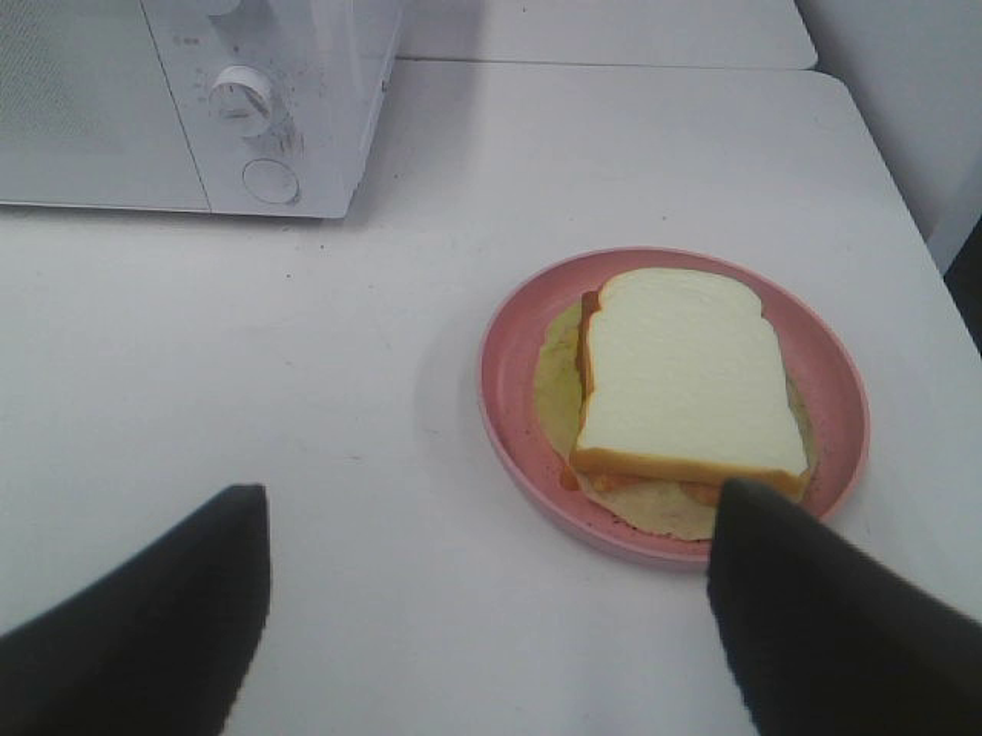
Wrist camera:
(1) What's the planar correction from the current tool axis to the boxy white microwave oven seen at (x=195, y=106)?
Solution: left: 17.0 centimeters, then up: 3.7 centimeters
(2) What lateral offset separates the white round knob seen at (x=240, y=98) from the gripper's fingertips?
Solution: left: 13.6 centimeters
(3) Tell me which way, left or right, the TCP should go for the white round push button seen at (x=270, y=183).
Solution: left
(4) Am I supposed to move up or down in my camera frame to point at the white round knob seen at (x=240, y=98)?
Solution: up
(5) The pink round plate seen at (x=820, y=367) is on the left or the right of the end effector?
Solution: right
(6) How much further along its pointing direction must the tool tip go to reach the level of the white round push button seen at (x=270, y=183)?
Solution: 41.0 centimeters
